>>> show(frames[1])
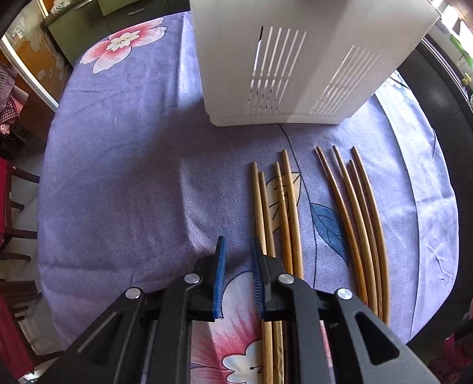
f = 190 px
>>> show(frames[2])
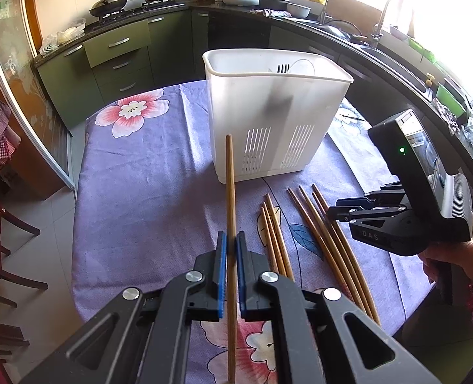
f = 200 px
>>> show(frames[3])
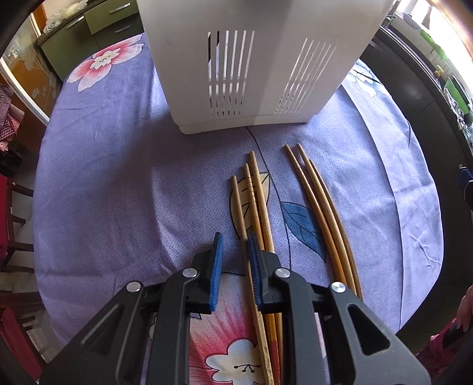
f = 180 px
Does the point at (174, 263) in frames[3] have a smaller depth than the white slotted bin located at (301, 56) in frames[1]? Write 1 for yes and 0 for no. 0
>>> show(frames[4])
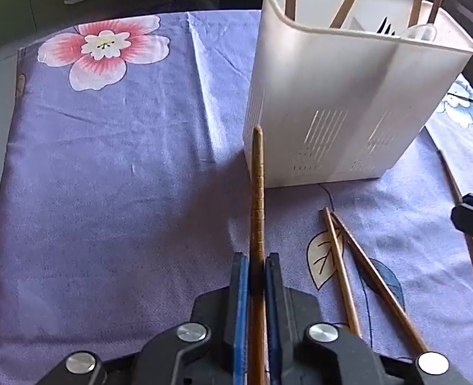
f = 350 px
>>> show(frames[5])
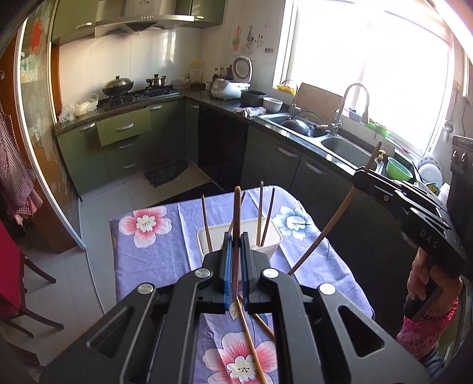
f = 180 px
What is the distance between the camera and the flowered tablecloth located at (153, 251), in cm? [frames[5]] 42 centimeters
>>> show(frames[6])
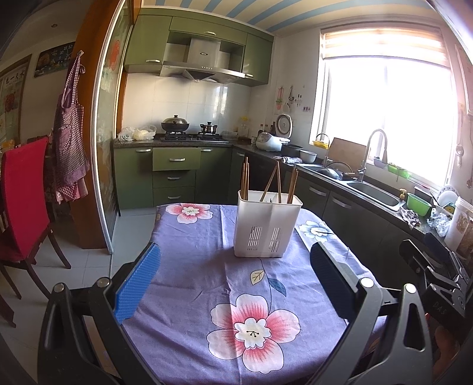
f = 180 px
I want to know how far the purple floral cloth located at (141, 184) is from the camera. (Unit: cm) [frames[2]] 26 centimeters
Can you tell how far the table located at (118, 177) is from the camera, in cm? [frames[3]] 14 centimeters
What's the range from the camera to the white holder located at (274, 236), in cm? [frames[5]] 32 centimeters
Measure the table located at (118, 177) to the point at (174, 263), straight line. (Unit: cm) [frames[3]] 9 centimeters
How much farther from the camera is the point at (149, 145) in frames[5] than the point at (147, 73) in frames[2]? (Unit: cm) 25 centimeters
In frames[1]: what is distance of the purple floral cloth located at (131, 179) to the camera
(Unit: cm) 14 centimeters
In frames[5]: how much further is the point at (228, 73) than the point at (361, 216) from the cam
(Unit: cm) 87 centimeters
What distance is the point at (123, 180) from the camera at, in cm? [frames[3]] 14 centimeters
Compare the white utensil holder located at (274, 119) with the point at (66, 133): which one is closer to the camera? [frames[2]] the white utensil holder located at (274, 119)
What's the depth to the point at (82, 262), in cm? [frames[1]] 12 centimeters
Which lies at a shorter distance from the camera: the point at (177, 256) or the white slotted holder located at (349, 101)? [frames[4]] the white slotted holder located at (349, 101)
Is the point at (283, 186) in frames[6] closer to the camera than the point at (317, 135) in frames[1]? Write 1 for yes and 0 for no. 0
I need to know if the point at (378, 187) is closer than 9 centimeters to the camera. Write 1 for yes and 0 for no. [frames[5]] 0
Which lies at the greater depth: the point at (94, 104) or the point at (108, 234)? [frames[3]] the point at (94, 104)
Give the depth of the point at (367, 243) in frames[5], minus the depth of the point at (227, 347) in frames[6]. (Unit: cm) 49 centimeters
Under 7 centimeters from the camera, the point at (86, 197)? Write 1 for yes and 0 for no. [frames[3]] 0
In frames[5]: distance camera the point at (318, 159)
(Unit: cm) 80 centimeters
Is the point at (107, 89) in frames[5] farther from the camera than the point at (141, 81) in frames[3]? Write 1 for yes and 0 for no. 1
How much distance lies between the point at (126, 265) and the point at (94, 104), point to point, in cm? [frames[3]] 20 centimeters
